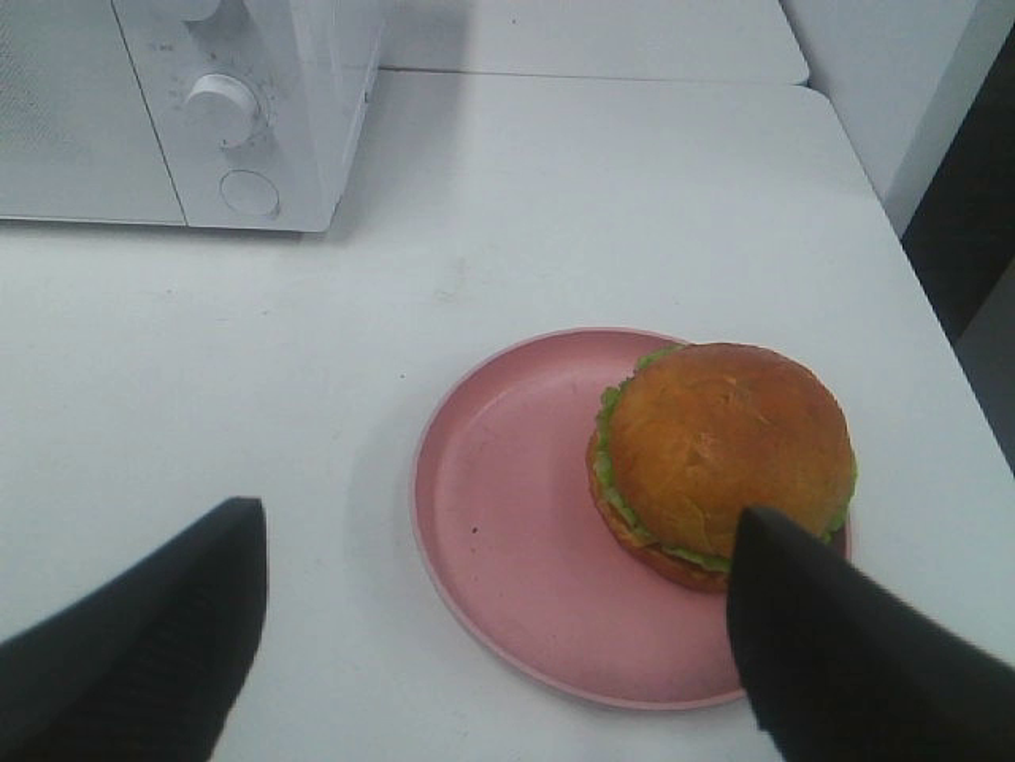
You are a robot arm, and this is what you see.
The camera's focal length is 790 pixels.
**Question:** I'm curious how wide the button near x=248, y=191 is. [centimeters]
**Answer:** Approximately 3.6 centimeters.

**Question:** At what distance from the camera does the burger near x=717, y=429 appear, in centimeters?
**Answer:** Approximately 31.2 centimeters.

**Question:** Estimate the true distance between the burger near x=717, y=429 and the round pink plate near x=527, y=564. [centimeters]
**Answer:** I'd say 11.5 centimeters.

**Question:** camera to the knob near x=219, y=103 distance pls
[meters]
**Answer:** The knob near x=219, y=103 sits about 0.438 meters away.

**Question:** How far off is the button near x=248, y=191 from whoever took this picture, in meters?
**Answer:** It's roughly 0.497 meters from the lens.

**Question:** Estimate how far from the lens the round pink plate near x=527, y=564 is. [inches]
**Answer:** 14.5 inches.

